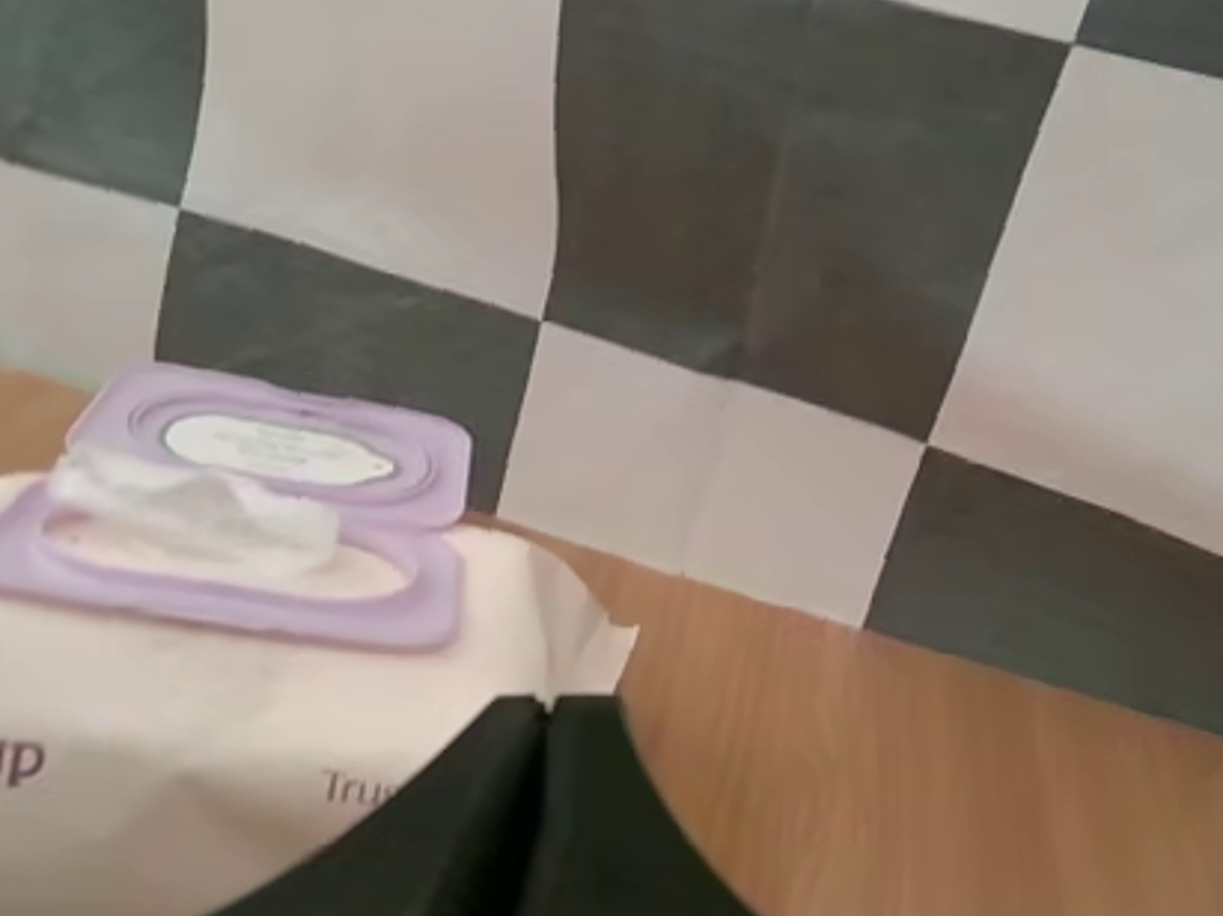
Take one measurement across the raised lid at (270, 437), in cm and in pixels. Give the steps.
Actual size ≈ 11.1 cm
Edge pixels: (98, 394), (465, 486)
Size in pixels = √((465 − 98)² + (486 − 394)²) = 378 px
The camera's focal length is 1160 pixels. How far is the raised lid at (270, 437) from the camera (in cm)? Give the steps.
Distance from the camera = focal length × actual size ÷ size in pixels = 1160 × 11.1 ÷ 378 = 34.1 cm
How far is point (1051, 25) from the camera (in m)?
0.345
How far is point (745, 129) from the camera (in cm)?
37.9
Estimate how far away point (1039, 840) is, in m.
0.377
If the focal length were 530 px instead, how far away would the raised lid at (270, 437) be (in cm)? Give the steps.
Distance from the camera = focal length × actual size ÷ size in pixels = 530 × 11.1 ÷ 378 = 15.6 cm
